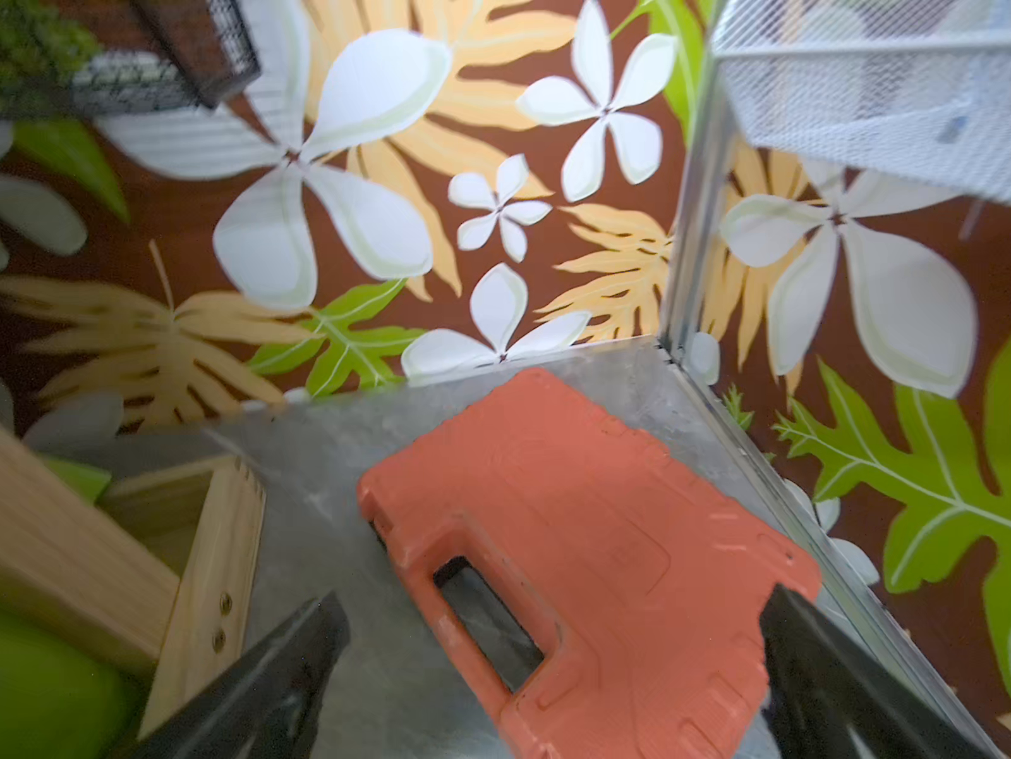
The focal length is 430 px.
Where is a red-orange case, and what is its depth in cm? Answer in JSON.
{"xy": [634, 570], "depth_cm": 25.5}
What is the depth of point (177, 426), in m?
0.45
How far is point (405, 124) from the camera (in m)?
0.36
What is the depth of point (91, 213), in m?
0.34
